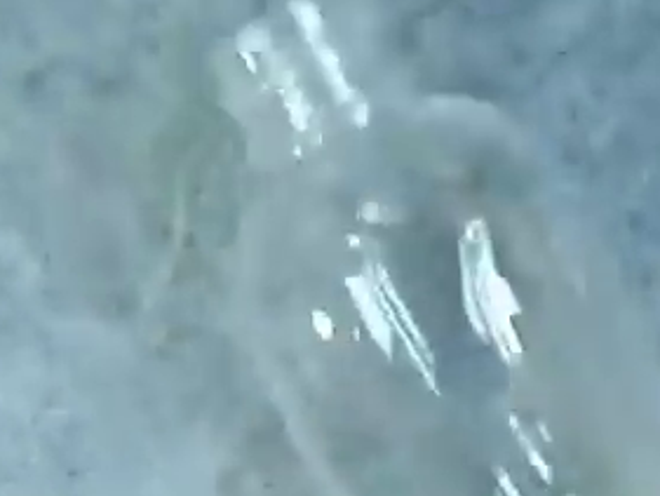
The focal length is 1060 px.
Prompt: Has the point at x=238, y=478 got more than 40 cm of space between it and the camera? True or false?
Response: false

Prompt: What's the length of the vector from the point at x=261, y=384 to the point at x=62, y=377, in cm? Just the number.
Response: 2.9

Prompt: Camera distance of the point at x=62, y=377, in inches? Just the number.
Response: 6.0

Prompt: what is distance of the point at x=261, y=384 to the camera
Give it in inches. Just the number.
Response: 5.9

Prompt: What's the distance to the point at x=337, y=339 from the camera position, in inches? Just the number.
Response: 5.8

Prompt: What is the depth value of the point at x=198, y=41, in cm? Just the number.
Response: 13.8

